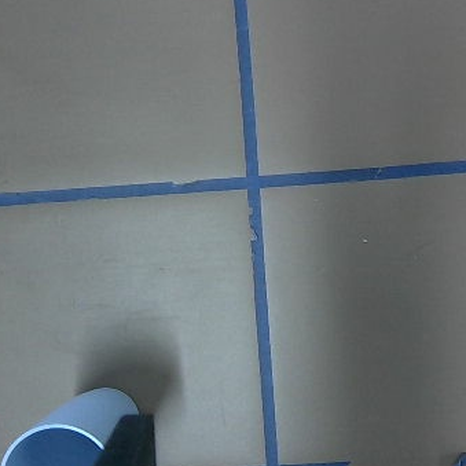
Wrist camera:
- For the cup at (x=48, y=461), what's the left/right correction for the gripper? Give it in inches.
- Should be 7.7 inches to the left.
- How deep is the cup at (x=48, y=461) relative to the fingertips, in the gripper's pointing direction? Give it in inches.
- I'd say 11.6 inches.
